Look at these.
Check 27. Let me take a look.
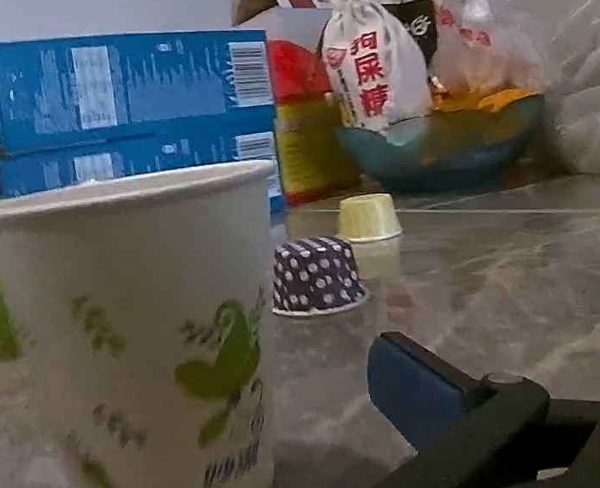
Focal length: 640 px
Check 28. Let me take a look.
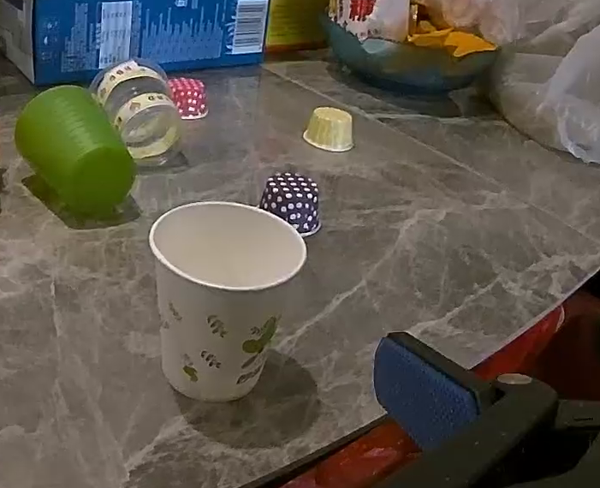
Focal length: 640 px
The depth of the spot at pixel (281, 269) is 29.1 cm.
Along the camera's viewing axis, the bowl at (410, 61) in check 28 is 69.4 cm out.
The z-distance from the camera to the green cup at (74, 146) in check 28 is 38.8 cm.
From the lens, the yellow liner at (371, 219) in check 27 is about 43.9 cm away.
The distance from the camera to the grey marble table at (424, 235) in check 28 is 47.3 cm.
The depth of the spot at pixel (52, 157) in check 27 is 52.4 cm.
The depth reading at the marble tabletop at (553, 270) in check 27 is 29.7 cm.
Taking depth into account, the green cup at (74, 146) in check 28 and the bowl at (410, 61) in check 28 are 43.2 cm apart.
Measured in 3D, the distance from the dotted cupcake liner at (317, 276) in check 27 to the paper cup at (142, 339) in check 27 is 17.6 cm.
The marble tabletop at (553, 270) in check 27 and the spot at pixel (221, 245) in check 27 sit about 22.7 cm from each other.
